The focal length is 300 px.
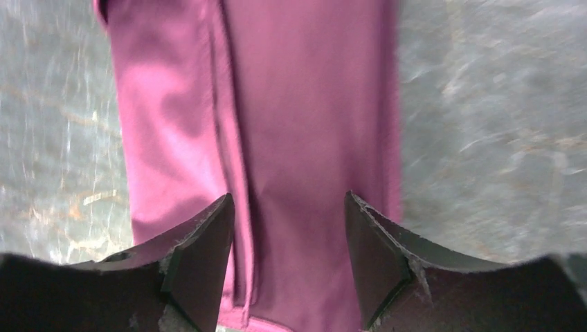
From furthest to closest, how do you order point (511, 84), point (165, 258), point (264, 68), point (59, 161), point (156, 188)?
point (59, 161)
point (156, 188)
point (264, 68)
point (511, 84)
point (165, 258)

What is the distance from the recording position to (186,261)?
81 millimetres

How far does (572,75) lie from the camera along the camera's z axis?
131mm

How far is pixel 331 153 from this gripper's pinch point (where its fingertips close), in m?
0.04

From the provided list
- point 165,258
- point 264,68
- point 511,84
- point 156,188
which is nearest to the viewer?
point 165,258

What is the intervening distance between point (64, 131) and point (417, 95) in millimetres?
243

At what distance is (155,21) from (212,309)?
0.538ft

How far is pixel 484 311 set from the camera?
0.154ft

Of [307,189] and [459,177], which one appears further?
[307,189]

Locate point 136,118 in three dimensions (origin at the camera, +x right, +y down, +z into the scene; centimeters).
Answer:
(-9.7, -3.0, 18.6)

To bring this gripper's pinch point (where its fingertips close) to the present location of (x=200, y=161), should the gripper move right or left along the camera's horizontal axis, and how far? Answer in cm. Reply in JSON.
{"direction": "left", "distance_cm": 5.4}

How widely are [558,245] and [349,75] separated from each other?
129 mm

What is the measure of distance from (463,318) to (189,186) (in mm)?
166

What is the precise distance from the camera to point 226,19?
169mm

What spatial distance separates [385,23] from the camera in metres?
0.15

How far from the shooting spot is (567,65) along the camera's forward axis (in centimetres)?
13.1

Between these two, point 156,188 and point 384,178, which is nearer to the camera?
point 384,178

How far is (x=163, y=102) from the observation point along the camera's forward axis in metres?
0.18

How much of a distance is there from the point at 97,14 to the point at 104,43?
0.074 feet

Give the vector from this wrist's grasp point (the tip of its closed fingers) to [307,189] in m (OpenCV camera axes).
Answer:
(0.011, -0.004, 0.023)

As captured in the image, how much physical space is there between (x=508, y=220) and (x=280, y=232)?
0.12m

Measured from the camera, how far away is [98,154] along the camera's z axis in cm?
21.3

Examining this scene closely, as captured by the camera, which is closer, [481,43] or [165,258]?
[165,258]

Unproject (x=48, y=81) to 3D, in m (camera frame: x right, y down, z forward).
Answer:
(-0.180, -0.063, 0.219)

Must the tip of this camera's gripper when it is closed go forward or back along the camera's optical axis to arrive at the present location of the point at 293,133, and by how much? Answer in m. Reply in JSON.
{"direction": "forward", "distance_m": 0.021}

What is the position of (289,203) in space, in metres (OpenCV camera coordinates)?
(-0.001, 0.021, 0.176)

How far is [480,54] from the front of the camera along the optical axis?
0.14 meters
